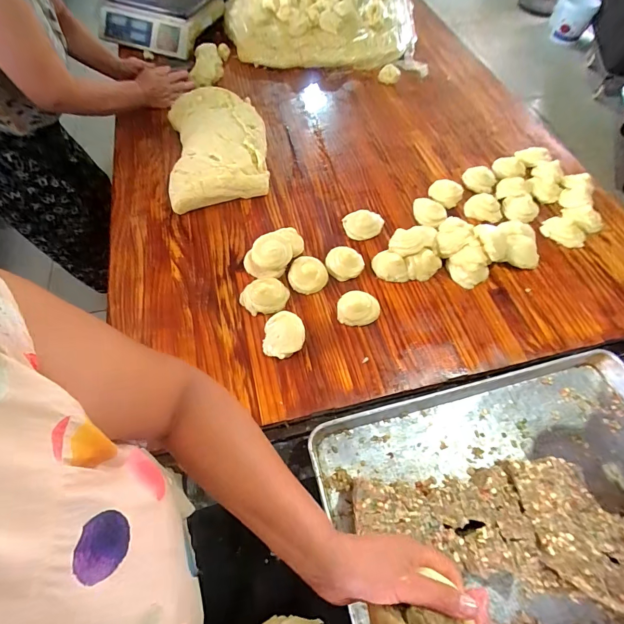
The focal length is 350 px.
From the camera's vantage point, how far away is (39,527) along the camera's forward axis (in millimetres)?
175

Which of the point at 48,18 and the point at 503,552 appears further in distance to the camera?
the point at 48,18

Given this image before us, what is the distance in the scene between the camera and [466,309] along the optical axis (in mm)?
721

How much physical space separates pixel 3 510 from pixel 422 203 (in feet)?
2.867

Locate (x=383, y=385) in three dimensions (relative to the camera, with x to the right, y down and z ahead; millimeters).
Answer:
(130, 133, 633)

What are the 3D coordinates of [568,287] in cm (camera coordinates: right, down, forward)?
(54.8, -5.2, 75.1)

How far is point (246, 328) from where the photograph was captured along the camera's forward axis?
2.232 ft

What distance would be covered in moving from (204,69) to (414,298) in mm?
974

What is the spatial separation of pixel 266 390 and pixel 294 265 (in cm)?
26.2

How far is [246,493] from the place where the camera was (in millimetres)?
307

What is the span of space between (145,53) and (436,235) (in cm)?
108.3

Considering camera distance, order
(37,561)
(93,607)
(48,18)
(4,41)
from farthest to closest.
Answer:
(48,18), (4,41), (93,607), (37,561)

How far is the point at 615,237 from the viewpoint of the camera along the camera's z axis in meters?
0.820

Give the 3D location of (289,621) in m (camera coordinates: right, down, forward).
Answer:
(-0.031, 0.418, 0.474)

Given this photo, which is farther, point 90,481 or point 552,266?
point 552,266

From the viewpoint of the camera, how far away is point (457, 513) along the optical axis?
512 mm

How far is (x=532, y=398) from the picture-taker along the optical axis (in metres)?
0.660

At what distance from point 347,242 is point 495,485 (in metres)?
0.534

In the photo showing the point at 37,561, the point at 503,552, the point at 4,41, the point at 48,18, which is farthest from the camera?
the point at 48,18

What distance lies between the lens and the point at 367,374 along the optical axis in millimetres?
640

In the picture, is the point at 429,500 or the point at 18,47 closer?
the point at 429,500

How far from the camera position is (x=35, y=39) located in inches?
27.75

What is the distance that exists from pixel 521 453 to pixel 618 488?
0.155 meters
